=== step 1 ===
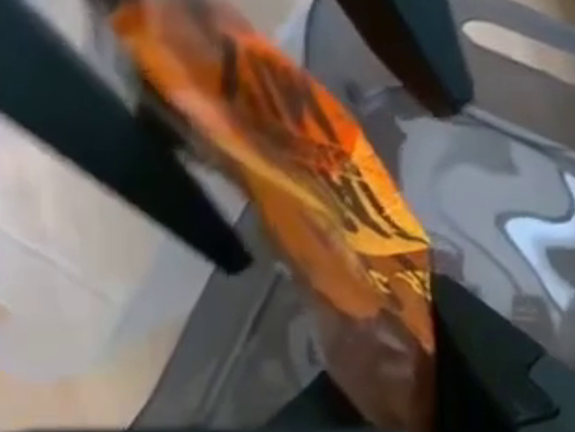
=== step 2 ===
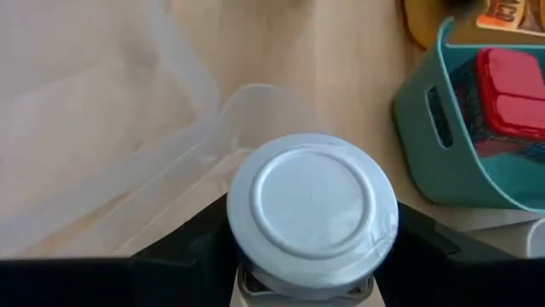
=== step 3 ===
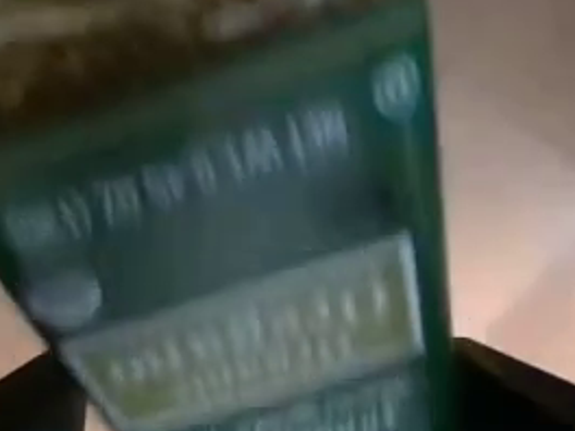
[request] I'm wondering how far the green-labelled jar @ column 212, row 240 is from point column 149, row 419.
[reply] About 2.6 cm apart.
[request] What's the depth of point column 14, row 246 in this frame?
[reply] 5.9 cm or so.
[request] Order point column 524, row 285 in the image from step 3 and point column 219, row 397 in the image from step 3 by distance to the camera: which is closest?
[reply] Point column 219, row 397 in the image from step 3 is the nearer one.
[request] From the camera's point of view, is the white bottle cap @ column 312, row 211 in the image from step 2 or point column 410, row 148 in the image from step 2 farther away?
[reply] Point column 410, row 148 in the image from step 2.
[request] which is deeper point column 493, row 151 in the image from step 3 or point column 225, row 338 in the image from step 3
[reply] Point column 493, row 151 in the image from step 3.
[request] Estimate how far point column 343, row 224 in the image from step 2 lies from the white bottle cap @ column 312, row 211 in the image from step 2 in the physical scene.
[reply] That's roughly 0.8 cm.
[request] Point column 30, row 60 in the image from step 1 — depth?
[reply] Depth: 7.6 cm.
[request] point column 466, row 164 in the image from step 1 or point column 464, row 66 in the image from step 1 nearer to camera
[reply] That's point column 464, row 66 in the image from step 1.
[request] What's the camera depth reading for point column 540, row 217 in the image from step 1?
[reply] Somewhere near 22.6 cm.
